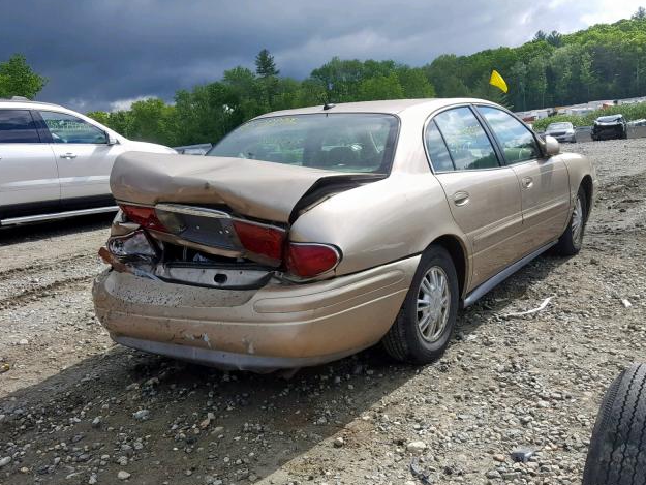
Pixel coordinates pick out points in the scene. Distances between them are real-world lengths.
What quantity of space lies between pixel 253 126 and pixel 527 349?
237 centimetres

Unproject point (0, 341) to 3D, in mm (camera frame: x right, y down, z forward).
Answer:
(-2244, 690, 4135)

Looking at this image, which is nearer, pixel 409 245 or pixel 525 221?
pixel 409 245

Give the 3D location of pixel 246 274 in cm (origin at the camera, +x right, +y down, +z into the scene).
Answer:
(-36, 15, 281)

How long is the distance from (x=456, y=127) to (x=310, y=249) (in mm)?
1838

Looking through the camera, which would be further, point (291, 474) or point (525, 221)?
point (525, 221)

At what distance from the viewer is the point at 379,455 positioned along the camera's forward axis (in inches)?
101

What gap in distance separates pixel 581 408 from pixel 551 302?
5.17 ft

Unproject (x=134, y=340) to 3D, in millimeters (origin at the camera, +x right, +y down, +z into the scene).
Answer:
(-980, 511, 3095)

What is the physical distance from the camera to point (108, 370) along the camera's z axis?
11.7ft

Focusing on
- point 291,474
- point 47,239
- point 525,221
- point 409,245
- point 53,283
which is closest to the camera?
point 291,474

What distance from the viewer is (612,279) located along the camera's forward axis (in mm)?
4740

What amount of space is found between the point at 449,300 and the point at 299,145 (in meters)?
1.32

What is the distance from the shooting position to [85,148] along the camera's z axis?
815 cm

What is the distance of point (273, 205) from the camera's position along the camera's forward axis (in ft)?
8.60

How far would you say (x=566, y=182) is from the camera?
508 cm

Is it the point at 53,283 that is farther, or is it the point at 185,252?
the point at 53,283

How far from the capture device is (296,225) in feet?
8.69

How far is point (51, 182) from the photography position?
25.1 ft

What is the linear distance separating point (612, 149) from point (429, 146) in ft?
56.2

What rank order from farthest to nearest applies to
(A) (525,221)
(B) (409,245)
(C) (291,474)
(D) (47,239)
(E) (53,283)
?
(D) (47,239), (E) (53,283), (A) (525,221), (B) (409,245), (C) (291,474)

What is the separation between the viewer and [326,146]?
3.61 m

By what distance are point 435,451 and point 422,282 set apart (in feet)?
3.05
